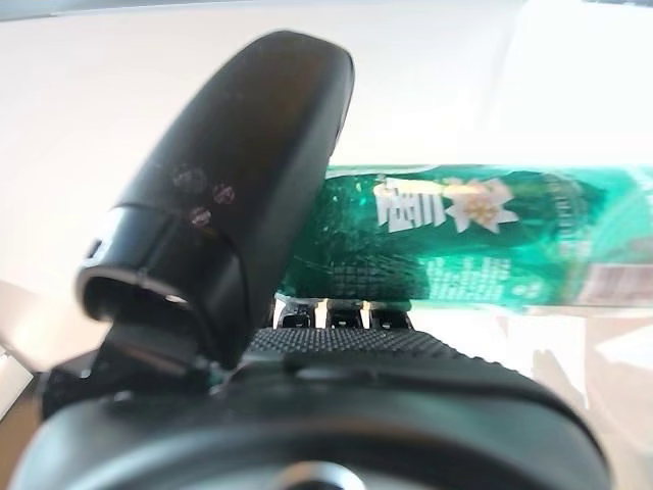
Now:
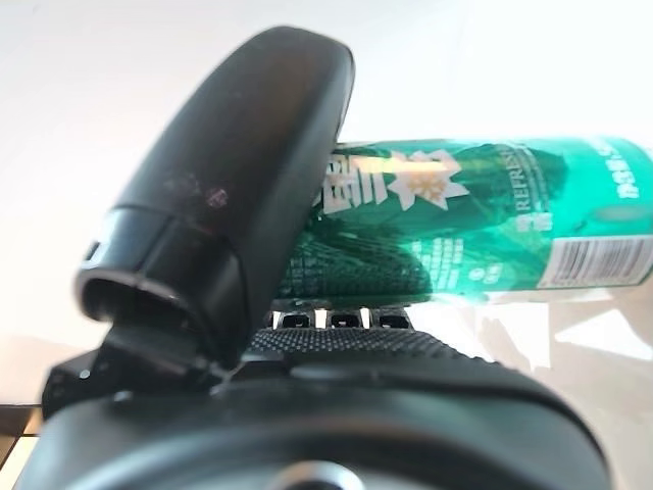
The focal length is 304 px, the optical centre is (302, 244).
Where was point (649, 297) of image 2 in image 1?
out of view
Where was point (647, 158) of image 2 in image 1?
out of view
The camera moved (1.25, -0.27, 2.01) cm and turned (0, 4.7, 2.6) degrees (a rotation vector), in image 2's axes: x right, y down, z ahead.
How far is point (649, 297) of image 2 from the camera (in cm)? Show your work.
Same point in image 1: out of view, so can't triangulate
Estimated depth ≈ 10.5 cm
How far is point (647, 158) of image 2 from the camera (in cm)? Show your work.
Same point in image 1: out of view, so can't triangulate
Estimated depth ≈ 10.1 cm
